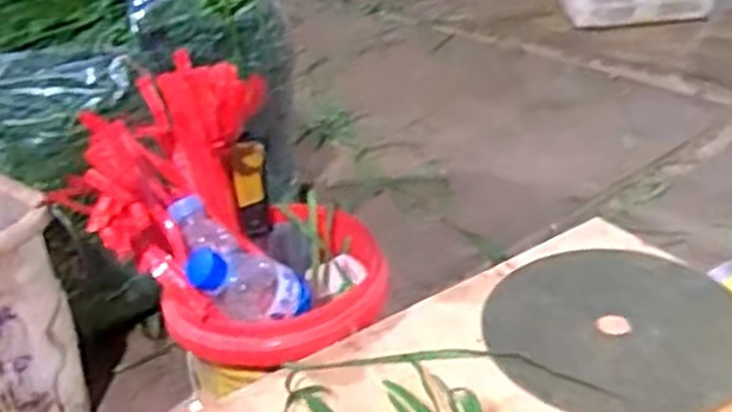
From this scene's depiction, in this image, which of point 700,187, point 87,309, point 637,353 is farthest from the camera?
point 700,187

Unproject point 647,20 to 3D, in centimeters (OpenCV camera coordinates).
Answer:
(70.6, -46.6, 206.4)

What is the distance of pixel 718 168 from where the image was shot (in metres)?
1.53

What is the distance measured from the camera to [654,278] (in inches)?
27.87

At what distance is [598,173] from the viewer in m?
1.55

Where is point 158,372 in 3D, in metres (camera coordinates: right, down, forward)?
(-0.311, 0.249, 1.211)

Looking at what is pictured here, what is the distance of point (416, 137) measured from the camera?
1.77m

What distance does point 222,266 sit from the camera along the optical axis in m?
0.64

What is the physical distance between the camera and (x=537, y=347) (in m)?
0.65

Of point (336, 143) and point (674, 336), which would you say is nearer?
point (674, 336)

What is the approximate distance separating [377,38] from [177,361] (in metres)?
1.30

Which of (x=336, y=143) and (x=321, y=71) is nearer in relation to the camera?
(x=336, y=143)

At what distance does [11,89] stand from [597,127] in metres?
1.13

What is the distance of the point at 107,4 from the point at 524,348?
0.82 meters

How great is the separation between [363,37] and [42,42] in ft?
4.24

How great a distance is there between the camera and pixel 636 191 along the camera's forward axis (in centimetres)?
148.6

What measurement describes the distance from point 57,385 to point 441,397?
642mm

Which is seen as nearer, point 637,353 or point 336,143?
point 637,353

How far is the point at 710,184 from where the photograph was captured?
1.48 m

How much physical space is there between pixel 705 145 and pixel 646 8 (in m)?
0.58

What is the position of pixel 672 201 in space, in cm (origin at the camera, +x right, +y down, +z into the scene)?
(53.4, -0.8, 144.0)

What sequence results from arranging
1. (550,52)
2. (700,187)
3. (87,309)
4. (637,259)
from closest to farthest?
1. (637,259)
2. (87,309)
3. (700,187)
4. (550,52)

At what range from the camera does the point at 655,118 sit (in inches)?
66.36
